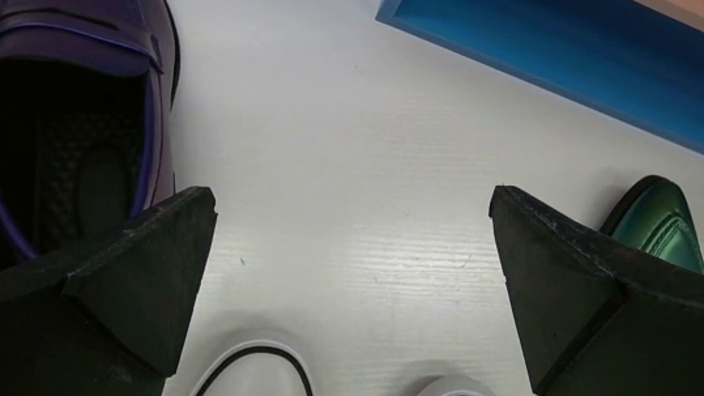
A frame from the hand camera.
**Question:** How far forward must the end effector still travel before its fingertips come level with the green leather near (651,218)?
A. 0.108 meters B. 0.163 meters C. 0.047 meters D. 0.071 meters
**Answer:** A

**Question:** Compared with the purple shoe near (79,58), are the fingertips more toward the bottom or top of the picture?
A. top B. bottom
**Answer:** B

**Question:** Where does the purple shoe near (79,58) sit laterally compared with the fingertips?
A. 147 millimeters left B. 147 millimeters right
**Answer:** A

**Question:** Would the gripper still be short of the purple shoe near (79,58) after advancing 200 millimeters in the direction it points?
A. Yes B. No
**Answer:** B

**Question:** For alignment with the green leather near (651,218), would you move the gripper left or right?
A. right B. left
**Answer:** A

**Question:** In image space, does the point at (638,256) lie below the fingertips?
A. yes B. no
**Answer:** A

